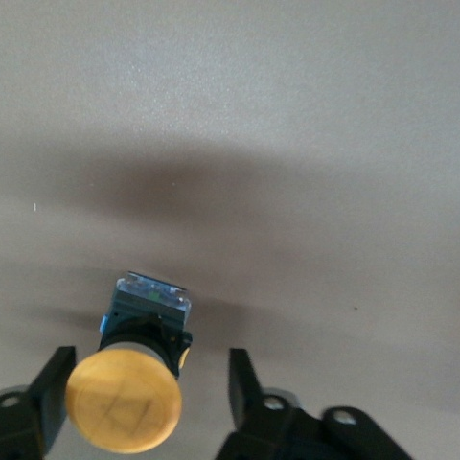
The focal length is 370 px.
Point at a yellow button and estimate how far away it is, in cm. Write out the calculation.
Position in the image: (123, 393)
Edges: (66, 401), (181, 401)
Apparent size = 181 - 66 = 115 px
Real size: about 3.7 cm
Depth = focal length * real size / apparent size = 370 * 3.7 / 115 = 11.9 cm
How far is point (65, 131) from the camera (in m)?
0.17
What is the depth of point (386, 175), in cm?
17.3
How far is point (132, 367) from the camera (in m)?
0.11
